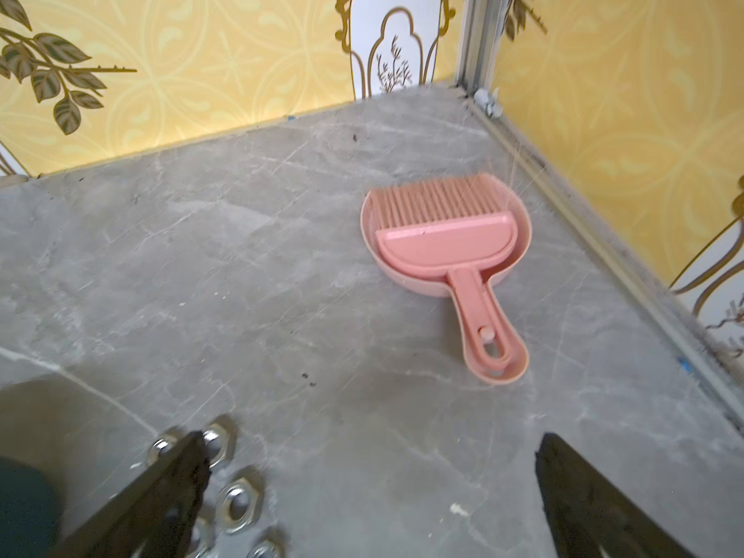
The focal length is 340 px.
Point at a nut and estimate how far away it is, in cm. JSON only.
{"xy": [238, 491], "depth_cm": 21.4}
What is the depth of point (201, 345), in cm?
27.4
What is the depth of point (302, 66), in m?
0.452
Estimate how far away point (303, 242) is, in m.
0.331
